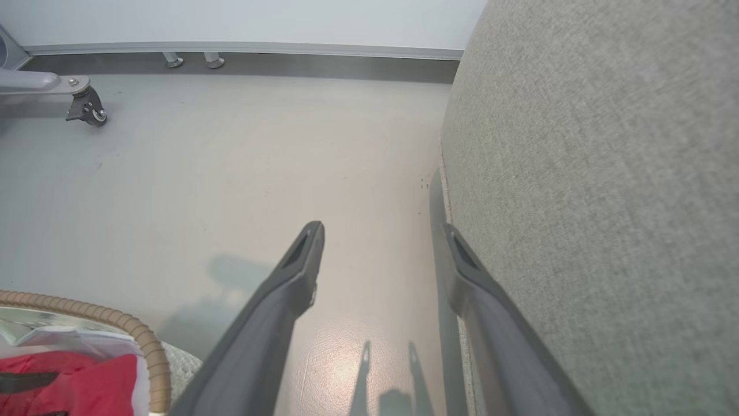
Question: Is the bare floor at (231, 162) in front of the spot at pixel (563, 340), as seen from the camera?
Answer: no

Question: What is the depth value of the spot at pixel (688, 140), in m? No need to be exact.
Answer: About 0.08 meters from the camera.

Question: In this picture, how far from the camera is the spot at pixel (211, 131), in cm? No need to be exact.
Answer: Roughly 54 centimeters from the viewpoint.

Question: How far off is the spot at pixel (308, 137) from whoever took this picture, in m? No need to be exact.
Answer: I'd estimate 0.53 meters.

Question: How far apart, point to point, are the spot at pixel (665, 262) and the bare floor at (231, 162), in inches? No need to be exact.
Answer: I get 22 inches.

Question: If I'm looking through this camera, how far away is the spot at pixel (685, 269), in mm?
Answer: It's 78 millimeters away.

